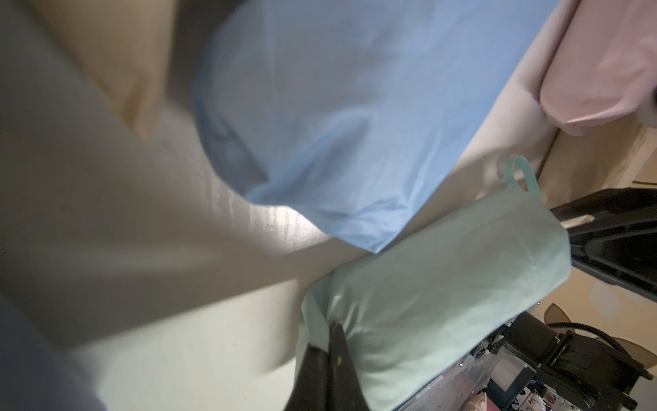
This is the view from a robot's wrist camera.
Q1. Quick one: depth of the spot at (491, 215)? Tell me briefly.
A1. About 13.9cm.

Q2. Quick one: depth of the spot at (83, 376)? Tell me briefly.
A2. About 7.7cm.

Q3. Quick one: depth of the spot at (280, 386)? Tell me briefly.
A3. About 14.3cm.

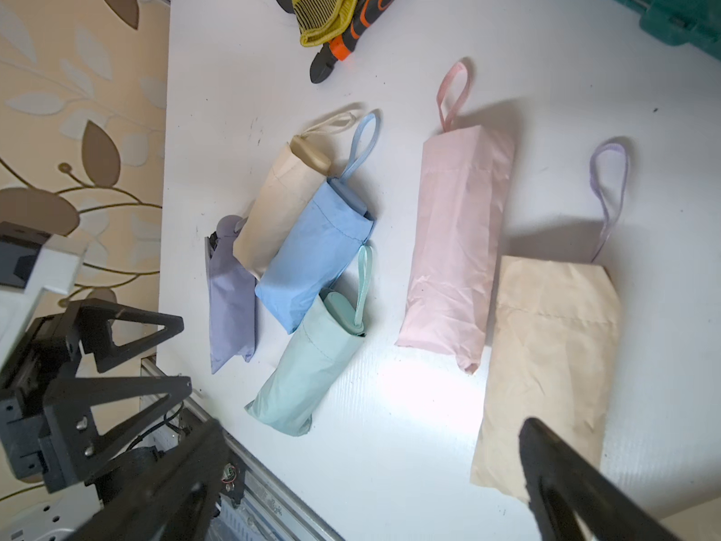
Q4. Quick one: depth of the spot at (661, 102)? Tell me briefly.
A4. About 18.1cm.

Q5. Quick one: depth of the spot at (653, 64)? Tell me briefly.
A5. About 18.3cm.

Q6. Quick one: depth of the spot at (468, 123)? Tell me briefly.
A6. About 25.0cm.

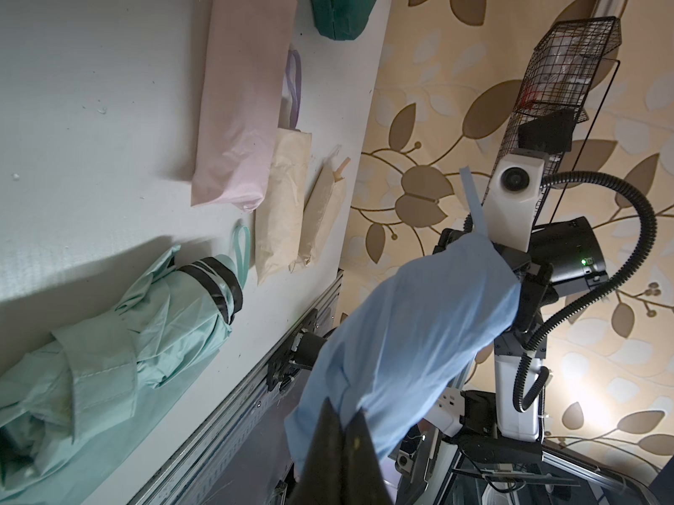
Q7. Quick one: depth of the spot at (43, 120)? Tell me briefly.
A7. About 14.0cm.

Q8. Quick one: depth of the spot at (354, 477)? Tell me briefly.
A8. About 6.2cm.

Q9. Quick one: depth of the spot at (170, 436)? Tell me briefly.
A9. About 30.0cm.

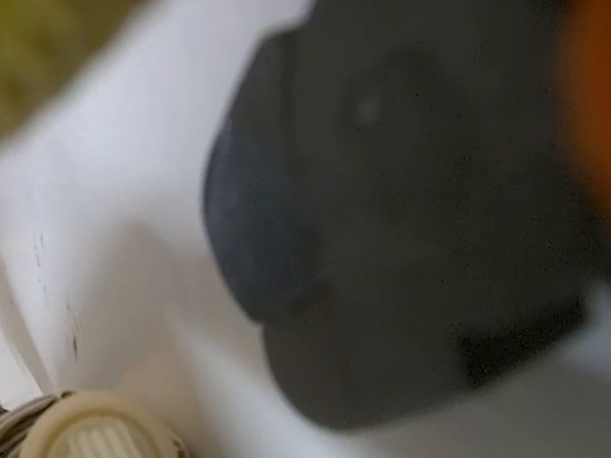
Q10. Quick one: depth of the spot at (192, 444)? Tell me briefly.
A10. About 10.9cm.

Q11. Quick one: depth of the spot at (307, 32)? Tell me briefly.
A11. About 5.8cm.

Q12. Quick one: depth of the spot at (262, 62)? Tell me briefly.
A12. About 6.3cm.

